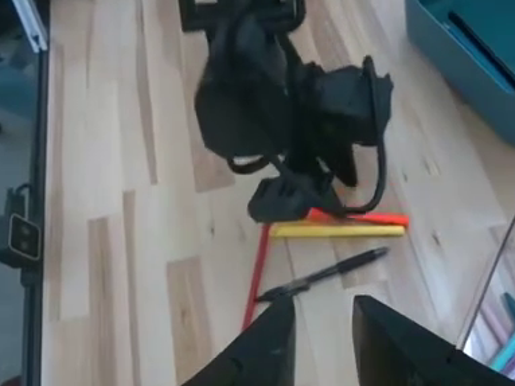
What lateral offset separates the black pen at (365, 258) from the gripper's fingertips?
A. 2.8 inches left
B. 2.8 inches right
B

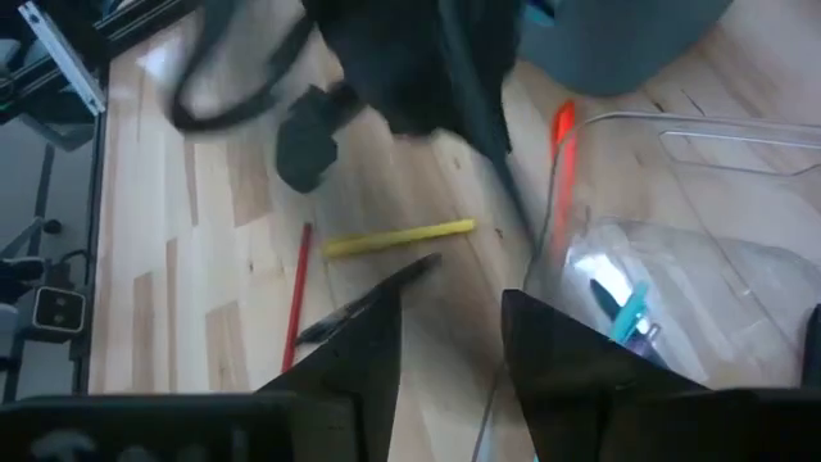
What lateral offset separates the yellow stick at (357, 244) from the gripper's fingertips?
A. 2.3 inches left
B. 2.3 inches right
A

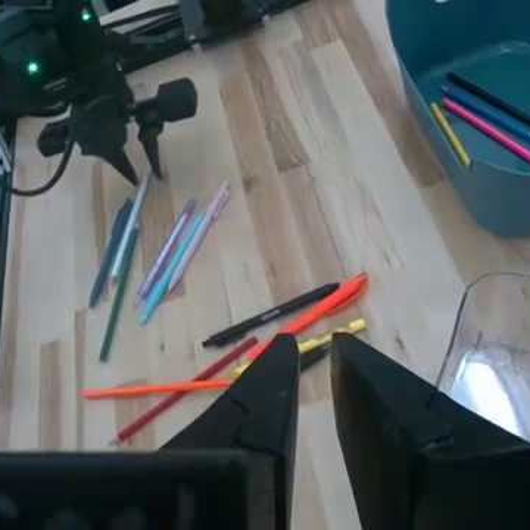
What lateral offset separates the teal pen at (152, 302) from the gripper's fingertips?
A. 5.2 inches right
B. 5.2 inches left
B

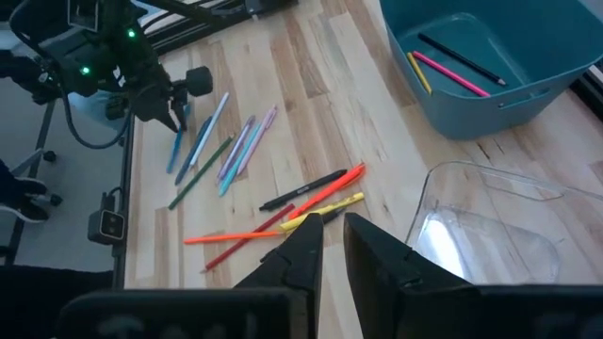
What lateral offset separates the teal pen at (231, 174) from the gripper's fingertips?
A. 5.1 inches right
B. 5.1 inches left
B

